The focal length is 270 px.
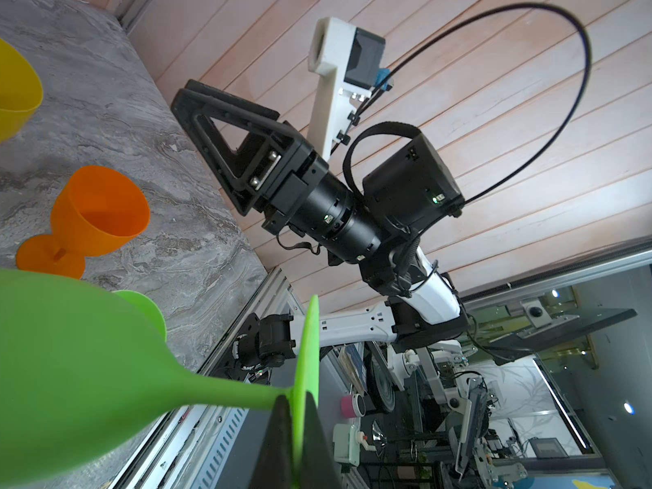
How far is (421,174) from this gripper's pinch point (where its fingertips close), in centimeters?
20.1

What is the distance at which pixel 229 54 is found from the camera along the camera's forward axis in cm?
65.1

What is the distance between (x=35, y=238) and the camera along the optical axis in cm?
32.4

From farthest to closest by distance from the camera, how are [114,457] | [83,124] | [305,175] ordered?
[83,124]
[114,457]
[305,175]

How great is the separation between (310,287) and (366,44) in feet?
2.349

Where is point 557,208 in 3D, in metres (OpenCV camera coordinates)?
(0.500, -0.072, 0.667)

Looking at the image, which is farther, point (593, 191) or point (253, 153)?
point (593, 191)

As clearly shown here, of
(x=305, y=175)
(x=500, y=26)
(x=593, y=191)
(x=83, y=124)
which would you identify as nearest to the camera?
(x=305, y=175)

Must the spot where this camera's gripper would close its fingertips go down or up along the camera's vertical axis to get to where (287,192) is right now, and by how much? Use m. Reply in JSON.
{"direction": "up", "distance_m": 0.088}

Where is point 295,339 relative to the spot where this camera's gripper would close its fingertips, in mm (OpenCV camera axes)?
(-50, 117, 423)

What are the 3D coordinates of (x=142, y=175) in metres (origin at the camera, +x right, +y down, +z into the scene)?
(-0.372, -0.130, 0.514)

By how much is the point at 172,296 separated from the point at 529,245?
2.613 ft

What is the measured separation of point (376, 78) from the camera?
21.4cm

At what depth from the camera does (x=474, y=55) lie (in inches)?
23.39

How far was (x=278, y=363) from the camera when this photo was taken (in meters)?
0.513

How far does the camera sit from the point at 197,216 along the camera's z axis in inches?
24.04

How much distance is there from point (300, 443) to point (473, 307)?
77.9 cm

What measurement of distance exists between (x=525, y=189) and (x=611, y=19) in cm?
28.3

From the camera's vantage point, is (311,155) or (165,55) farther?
(165,55)

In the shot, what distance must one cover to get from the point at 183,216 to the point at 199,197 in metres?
0.084

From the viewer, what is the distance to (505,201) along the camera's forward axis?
68.1 centimetres

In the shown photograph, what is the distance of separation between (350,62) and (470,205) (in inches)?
23.26

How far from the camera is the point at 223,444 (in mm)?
463

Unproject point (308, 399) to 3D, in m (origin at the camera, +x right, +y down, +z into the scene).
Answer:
(-0.006, 0.045, 0.083)

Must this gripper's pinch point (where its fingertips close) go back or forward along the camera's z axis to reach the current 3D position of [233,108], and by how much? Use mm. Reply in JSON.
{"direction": "forward", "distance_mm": 81}

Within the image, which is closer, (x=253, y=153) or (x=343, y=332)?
(x=253, y=153)

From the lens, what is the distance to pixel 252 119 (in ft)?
0.583
